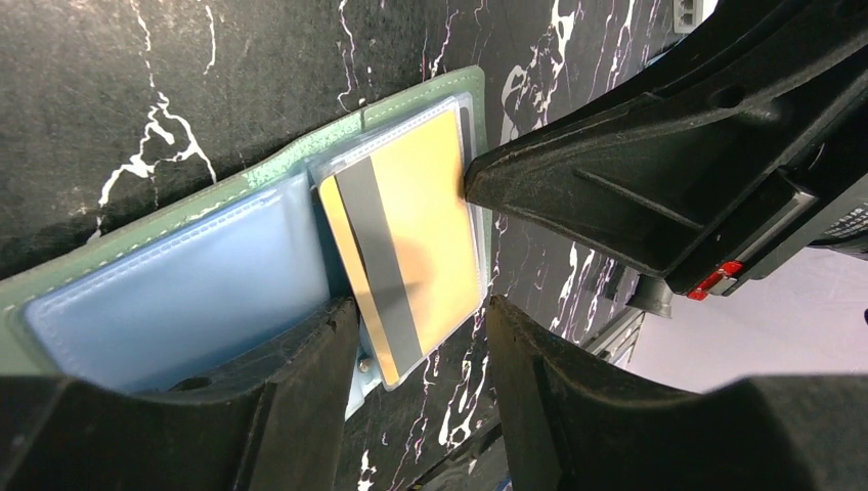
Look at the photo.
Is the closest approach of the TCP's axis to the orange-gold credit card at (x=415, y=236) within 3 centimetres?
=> Yes.
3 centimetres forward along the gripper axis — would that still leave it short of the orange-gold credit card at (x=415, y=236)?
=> No.
